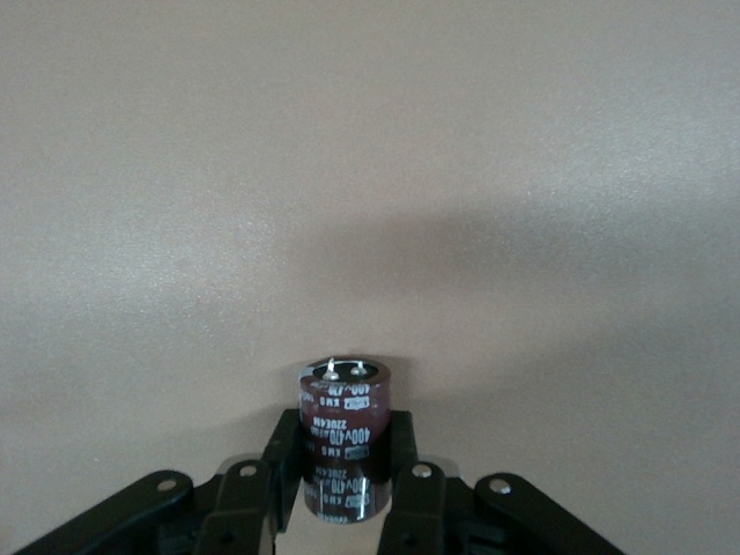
Input: Tell me the actual length of the capacitor located at x=345, y=390. Answer in centimeters. Tell me briefly.
Output: About 5.3 centimetres, I think.
Input: Quick check: width of the capacitor located at x=345, y=390 (centimeters)? Tell me briefly.
Output: Maybe 2.6 centimetres.
